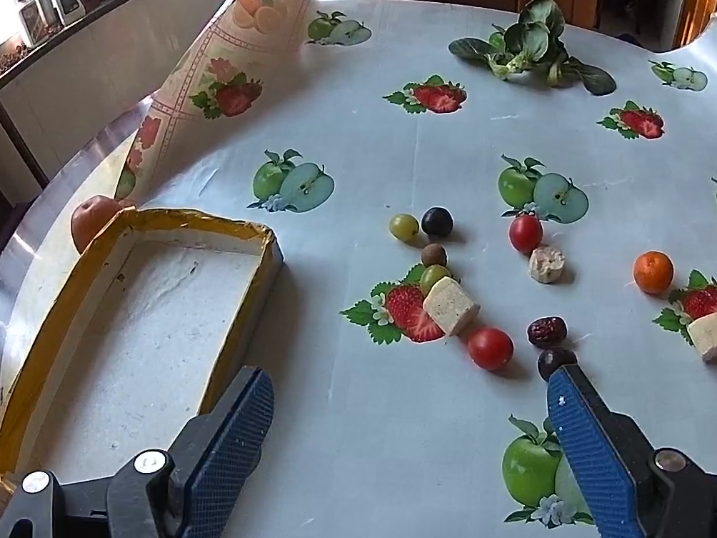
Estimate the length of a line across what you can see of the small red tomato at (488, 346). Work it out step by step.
Physical size ≈ 3.1 cm
Endpoints: (474, 332), (505, 363)
Apparent size = √((505 − 474)² + (363 − 332)²) = 44 px
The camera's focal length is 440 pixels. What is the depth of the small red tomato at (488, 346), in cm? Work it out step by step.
Depth = focal length × physical size ÷ apparent size = 440 × 3.1 ÷ 44 = 31.0 cm
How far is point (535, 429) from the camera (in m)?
0.274
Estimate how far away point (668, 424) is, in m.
0.259
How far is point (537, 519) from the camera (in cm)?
23.0
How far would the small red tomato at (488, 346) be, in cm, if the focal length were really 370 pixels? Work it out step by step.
Depth = focal length × physical size ÷ apparent size = 370 × 3.1 ÷ 44 = 26.1 cm
